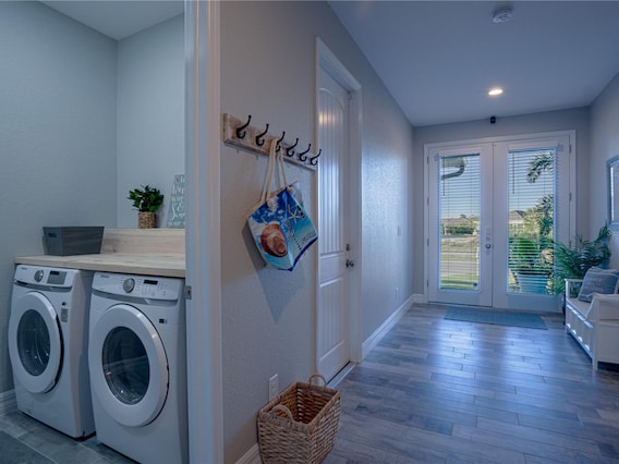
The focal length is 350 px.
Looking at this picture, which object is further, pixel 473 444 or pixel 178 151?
pixel 178 151

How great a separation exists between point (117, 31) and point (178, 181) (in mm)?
1328

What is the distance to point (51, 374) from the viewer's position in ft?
5.83

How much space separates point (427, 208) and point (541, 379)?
2946 millimetres

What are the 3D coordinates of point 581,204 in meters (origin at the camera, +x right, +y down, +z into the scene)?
(3.32, -0.34, 4.45)

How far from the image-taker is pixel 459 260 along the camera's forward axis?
5.08m

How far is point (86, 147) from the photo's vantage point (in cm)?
259

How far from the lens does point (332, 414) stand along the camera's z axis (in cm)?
168

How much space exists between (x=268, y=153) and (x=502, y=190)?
164 inches

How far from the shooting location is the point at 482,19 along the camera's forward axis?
102 inches

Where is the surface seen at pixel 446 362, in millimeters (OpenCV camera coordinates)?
(1123, 1073, 2955)

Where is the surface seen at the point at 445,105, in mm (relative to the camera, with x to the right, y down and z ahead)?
(1633, -1533, 4331)

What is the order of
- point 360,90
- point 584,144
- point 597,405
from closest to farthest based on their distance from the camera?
point 597,405 < point 360,90 < point 584,144

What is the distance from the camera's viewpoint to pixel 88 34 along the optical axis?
261 cm

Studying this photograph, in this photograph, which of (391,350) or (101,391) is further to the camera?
(391,350)

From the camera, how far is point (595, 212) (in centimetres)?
415

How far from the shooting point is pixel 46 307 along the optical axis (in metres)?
1.78

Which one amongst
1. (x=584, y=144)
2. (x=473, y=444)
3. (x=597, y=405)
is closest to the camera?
(x=473, y=444)

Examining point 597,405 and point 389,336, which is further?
point 389,336

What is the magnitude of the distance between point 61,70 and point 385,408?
3146 mm

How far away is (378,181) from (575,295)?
2458 millimetres

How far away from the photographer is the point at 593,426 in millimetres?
2032

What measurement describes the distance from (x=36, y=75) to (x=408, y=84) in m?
3.23
